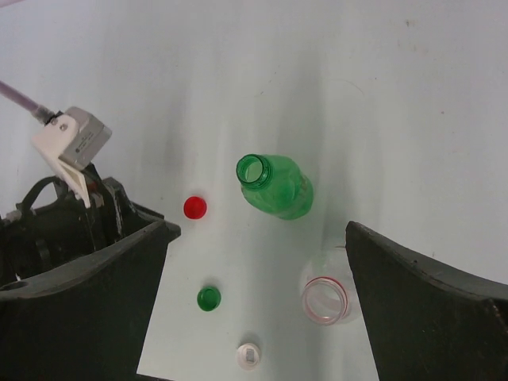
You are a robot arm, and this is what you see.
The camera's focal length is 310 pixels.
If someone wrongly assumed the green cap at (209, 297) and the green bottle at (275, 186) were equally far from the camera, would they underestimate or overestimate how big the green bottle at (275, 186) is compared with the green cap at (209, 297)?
overestimate
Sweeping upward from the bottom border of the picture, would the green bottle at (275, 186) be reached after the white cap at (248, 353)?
yes
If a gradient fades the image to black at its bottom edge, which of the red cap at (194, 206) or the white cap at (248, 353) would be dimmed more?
the white cap
